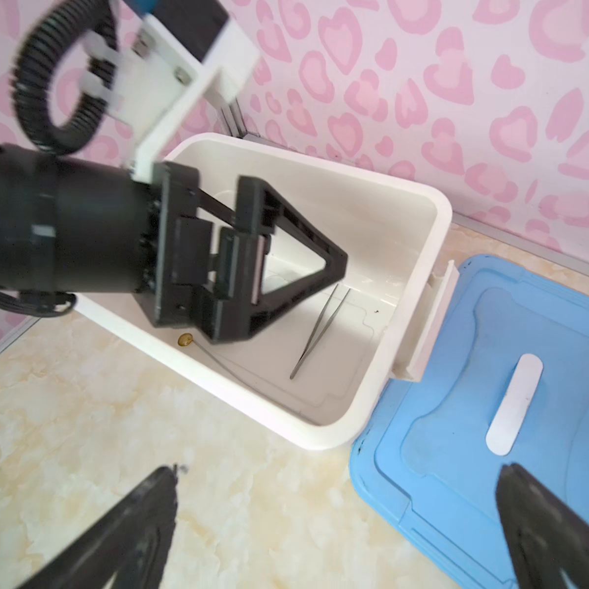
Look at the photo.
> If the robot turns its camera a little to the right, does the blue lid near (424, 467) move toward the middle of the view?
Yes
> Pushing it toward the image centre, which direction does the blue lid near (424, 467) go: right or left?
Left
